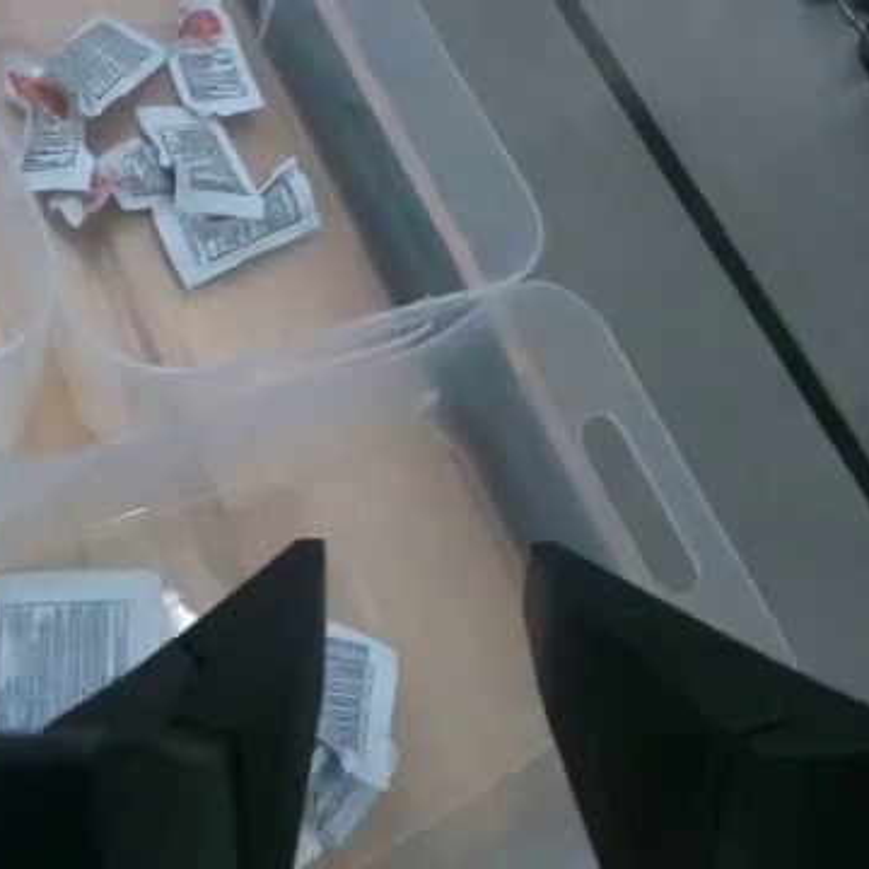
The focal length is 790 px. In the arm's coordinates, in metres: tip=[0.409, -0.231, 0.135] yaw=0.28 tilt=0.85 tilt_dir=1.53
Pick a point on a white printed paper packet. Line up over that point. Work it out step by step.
White printed paper packet: pixel (211, 242)
Going straight down, the gripper lands at: (229, 689)
Gap right in the image ≈ -0.019 m
Gap up in the image ≈ 0.152 m
Image right, in the arm's axes = (cos(yaw), sin(yaw)) = (cos(0.28), sin(0.28)) = (0.961, 0.276)
Image up, in the arm's axes = (-sin(yaw), cos(yaw)) = (-0.276, 0.961)
Move = gap right × image right + gap up × image up = -0.019 × (0.961, 0.276) + 0.152 × (-0.276, 0.961) = (-0.060, 0.141) m
Target = tip + move = (0.409, -0.231) + (-0.060, 0.141) = (0.349, -0.090) m
Length of the move = √((-0.060)² + 0.141²) = 0.153 m
Lined up to begin with (within 0.02 m)? 0.153 ≥ 0.02, so no
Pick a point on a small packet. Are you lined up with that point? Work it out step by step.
Small packet: pixel (211, 68)
Going straight down, the gripper lands at: (229, 689)
Gap right in the image ≈ -0.026 m
Gap up in the image ≈ 0.232 m
Image right, in the arm's axes = (cos(yaw), sin(yaw)) = (cos(0.28), sin(0.28)) = (0.961, 0.276)
Image up, in the arm's axes = (-sin(yaw), cos(yaw)) = (-0.276, 0.961)
Move = gap right × image right + gap up × image up = -0.026 × (0.961, 0.276) + 0.232 × (-0.276, 0.961) = (-0.089, 0.216) m
Target = tip + move = (0.409, -0.231) + (-0.089, 0.216) = (0.320, -0.015) m
Length of the move = √((-0.089)² + 0.216²) = 0.234 m
Lined up (within 0.02 m)? 0.234 ≥ 0.02, so no
